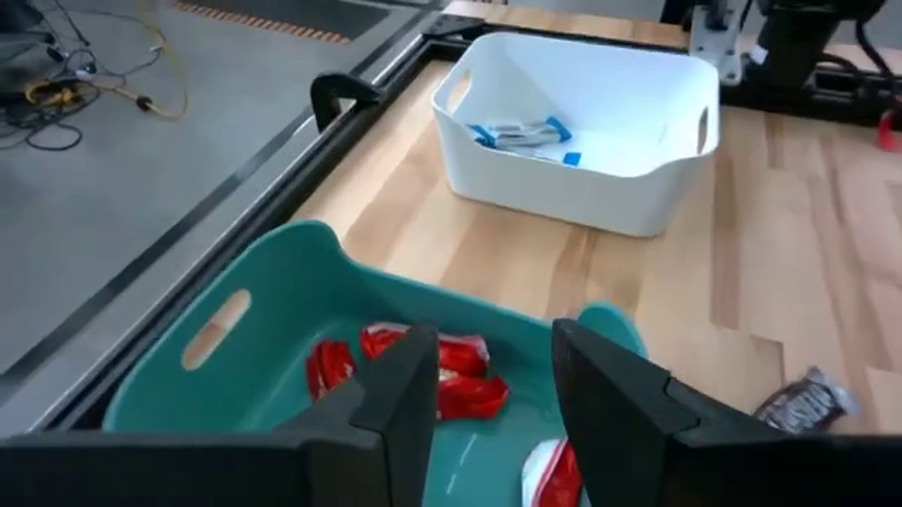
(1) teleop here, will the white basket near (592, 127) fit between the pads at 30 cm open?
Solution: yes
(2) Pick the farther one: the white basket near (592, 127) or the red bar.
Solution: the white basket
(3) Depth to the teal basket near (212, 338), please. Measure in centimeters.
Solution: about 24 cm
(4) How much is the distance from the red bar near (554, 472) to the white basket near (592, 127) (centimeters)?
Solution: about 31 cm
